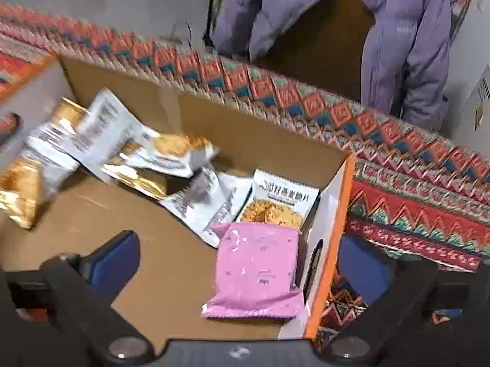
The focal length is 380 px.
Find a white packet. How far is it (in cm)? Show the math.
Location: (280, 202)
Edge pixels: (251, 196), (308, 214)
Size in the image = √((308 − 251)² + (214 − 196)²) = 60 px
True size ≈ 5.5 cm
Depth = focal length × true size / size in the image = 380 × 5.5 / 60 = 34.8 cm
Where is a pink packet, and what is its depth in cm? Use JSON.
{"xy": [255, 270], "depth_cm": 27.4}
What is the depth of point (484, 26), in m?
1.227
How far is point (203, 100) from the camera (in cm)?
34.7
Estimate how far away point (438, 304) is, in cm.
8.1
